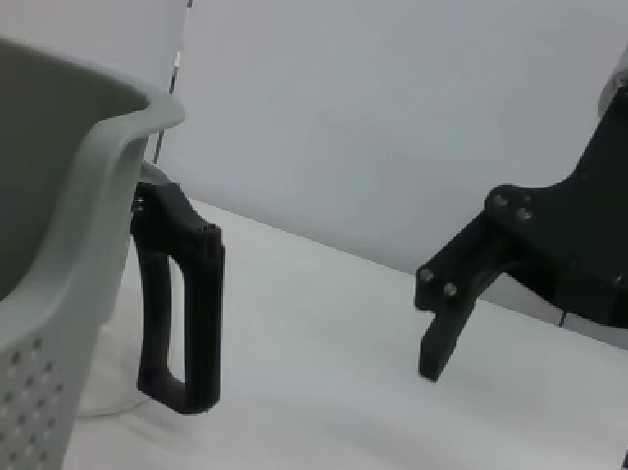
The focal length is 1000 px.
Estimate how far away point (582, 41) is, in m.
0.808
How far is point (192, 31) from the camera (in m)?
0.884
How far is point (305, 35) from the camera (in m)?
0.860
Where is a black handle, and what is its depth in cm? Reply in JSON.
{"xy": [169, 230], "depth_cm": 45.8}
